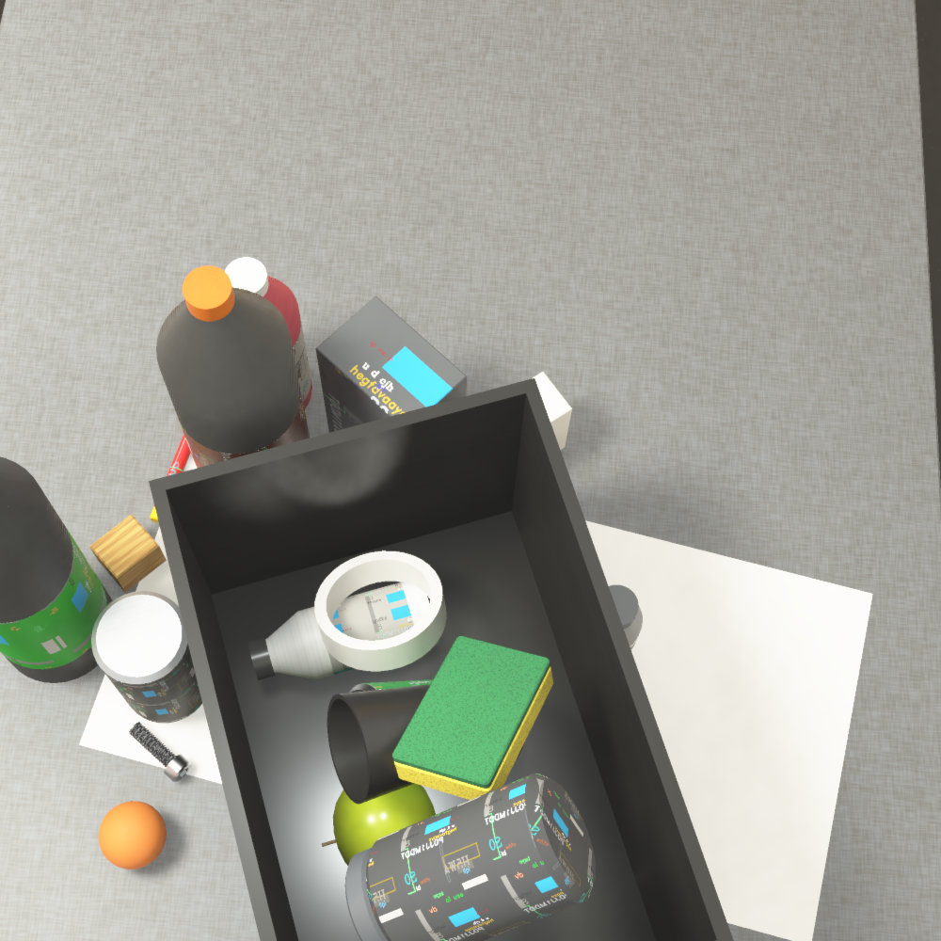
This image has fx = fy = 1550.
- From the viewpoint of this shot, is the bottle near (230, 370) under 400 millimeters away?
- No.
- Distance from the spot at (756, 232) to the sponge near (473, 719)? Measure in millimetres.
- About 565 millimeters.
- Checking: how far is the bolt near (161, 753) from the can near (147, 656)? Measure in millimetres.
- Around 116 millimeters, point to point.
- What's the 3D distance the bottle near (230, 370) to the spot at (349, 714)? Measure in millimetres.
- About 237 millimeters, straight-line.
